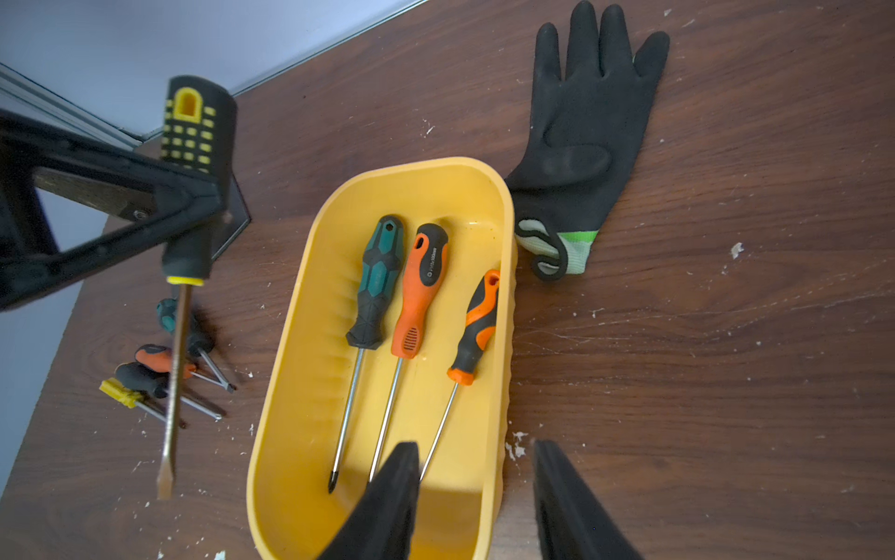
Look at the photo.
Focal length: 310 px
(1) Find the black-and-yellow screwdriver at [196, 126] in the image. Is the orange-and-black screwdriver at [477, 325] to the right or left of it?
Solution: right
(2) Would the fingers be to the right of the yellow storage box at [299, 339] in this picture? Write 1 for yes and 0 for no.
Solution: 1
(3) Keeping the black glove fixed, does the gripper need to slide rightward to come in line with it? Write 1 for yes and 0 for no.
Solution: 1
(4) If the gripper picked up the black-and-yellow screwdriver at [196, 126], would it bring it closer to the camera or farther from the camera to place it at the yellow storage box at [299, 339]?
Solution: farther
